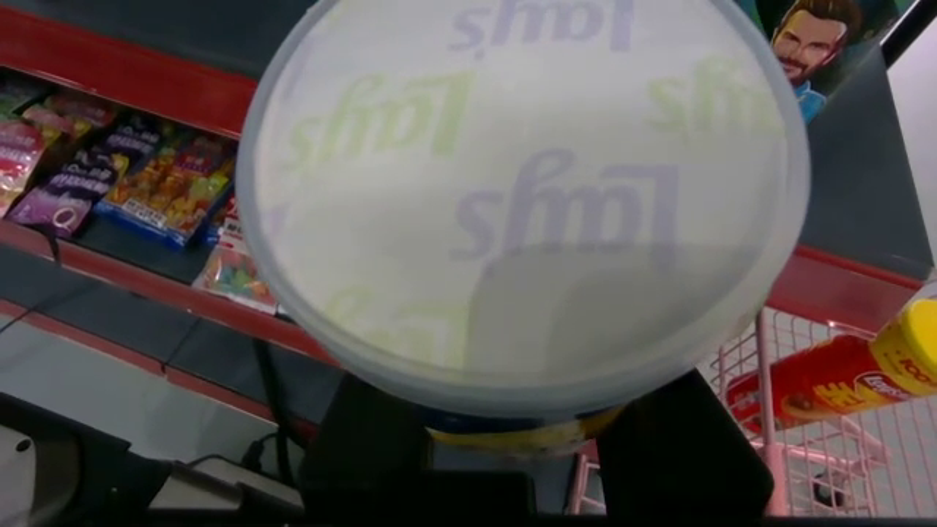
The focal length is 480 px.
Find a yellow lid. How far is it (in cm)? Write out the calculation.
Pixel: (918, 319)
Edge pixels: (919, 300), (919, 365)
Apparent size = 365 - 300 = 65 px
True size ≈ 5.0 cm
Distance = focal length × true size / apparent size = 480 × 5.0 / 65 = 36.9 cm
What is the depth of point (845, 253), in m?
0.250
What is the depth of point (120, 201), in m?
0.710
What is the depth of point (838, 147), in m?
0.294
